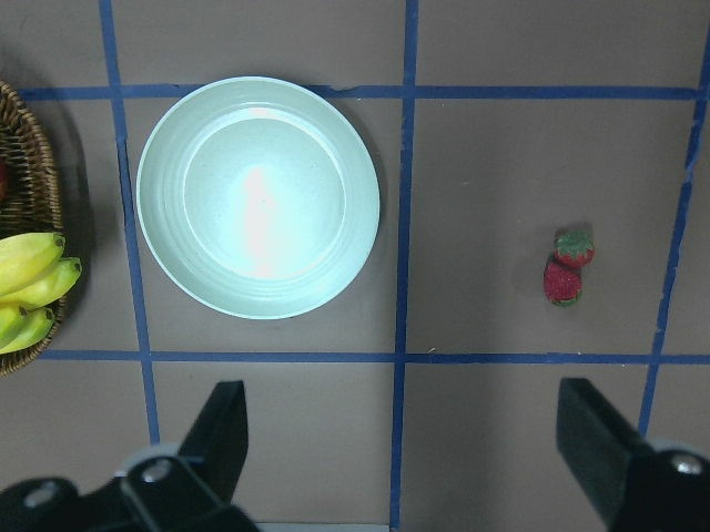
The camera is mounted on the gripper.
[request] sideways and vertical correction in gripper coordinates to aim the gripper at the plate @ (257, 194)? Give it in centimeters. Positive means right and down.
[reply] [-10.8, -3.8]
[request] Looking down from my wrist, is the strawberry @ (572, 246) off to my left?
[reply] no
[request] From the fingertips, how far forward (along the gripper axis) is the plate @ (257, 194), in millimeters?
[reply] 291
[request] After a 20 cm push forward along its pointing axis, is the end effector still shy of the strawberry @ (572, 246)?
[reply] yes
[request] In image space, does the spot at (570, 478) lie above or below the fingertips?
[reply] below
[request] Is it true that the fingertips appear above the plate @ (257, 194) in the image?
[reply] no
